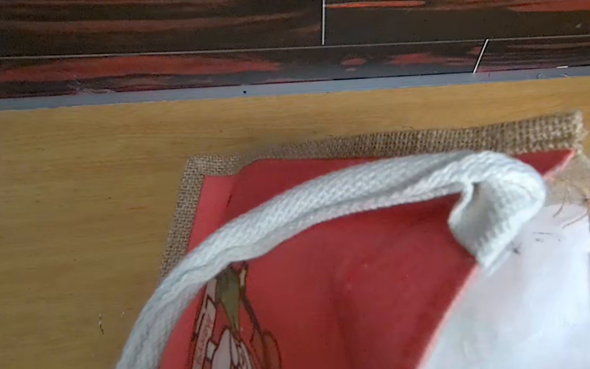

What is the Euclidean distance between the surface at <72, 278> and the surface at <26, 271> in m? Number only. 0.042
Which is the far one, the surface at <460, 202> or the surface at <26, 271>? surface at <26, 271>
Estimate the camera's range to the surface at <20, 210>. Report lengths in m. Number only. 0.463
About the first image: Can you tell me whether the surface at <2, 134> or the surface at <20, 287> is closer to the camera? surface at <20, 287>
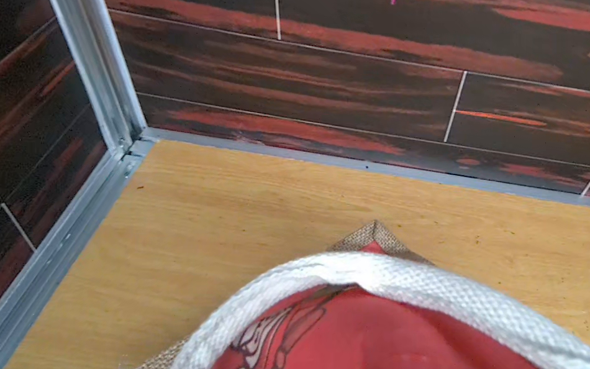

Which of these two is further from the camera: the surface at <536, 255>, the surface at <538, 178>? surface at <538, 178>
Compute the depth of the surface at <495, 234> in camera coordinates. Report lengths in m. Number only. 0.491
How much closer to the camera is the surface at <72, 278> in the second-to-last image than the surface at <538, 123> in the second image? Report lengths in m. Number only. 0.065
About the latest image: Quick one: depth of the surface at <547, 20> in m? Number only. 0.405
